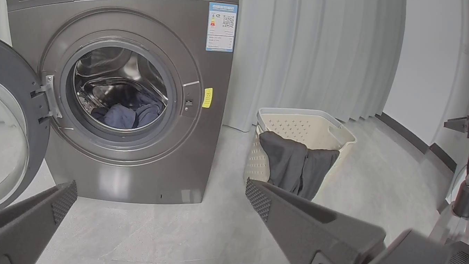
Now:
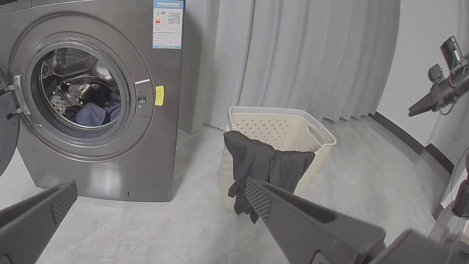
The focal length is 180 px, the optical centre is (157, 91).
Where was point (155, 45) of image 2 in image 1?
[208, 47]
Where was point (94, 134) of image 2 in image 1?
[131, 137]
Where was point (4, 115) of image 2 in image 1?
[36, 118]
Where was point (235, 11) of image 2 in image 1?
[257, 14]
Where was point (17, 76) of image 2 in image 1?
[49, 76]
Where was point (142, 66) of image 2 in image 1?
[193, 68]
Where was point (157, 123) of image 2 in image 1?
[201, 126]
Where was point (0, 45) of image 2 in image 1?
[31, 42]
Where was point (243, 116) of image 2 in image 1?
[270, 117]
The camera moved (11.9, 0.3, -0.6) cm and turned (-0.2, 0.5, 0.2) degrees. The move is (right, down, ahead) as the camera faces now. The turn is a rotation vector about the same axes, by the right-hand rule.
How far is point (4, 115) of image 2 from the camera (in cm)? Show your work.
Same point in image 1: (36, 118)
Lens distortion: too large to triangulate
Depth by eye ≈ 42.4 cm
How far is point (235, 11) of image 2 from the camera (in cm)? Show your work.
Same point in image 1: (257, 14)
Lens distortion: too large to triangulate
Depth by eye ≈ 86.1 cm
